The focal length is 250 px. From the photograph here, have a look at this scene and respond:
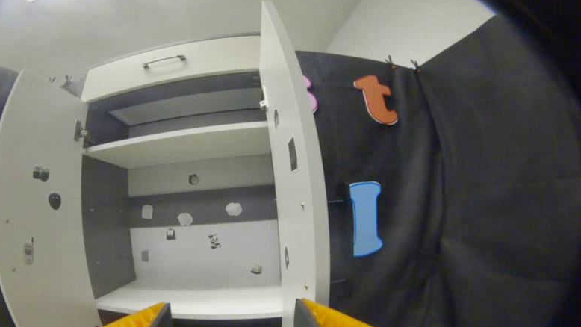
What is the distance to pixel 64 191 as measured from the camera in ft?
1.095

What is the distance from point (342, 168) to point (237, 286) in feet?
1.972

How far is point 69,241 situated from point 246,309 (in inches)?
17.60

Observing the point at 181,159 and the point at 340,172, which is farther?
the point at 340,172

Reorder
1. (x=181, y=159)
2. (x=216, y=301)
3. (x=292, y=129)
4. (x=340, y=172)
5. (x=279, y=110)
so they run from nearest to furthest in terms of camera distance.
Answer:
(x=292, y=129)
(x=279, y=110)
(x=216, y=301)
(x=181, y=159)
(x=340, y=172)

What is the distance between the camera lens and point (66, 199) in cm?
33.5

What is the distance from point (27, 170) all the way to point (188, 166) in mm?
524

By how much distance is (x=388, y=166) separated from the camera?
941mm

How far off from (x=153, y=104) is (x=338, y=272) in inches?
36.82

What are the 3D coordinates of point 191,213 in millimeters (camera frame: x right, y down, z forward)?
(-316, 180, 702)

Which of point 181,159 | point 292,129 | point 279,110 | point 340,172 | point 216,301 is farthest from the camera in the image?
point 340,172

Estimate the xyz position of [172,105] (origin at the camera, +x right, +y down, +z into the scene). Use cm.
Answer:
(-34.4, -21.5, 64.9)

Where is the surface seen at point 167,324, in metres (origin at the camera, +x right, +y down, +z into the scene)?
(-0.070, 0.111, 0.100)

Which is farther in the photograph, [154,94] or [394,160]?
[394,160]

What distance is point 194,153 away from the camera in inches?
25.22

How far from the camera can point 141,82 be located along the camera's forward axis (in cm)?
48.9

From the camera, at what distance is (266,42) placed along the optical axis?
0.370 meters

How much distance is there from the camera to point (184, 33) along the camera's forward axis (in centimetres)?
158.2

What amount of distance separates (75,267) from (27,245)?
0.164 meters

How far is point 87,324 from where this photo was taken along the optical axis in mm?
265

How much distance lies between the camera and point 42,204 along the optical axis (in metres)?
0.255

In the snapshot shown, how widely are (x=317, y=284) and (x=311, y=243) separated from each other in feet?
0.157

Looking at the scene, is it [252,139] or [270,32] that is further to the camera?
[252,139]
